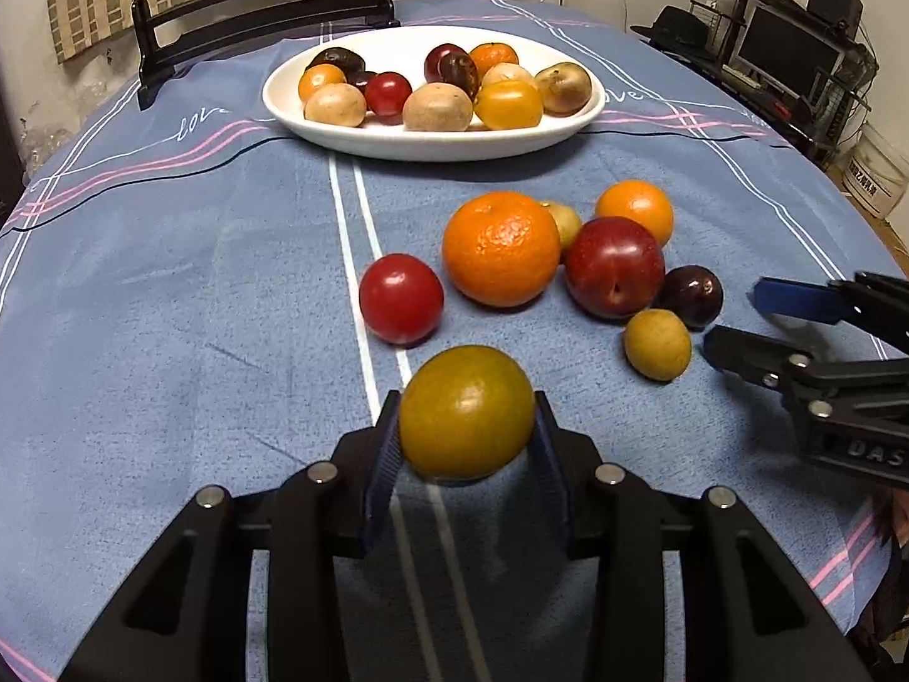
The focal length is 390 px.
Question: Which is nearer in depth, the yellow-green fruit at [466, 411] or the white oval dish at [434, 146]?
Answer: yellow-green fruit

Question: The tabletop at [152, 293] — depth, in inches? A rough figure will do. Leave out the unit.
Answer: 6

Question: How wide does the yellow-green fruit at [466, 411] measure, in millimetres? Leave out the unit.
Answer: 37

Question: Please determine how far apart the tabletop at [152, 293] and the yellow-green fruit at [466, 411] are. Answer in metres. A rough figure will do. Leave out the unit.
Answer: 0.16

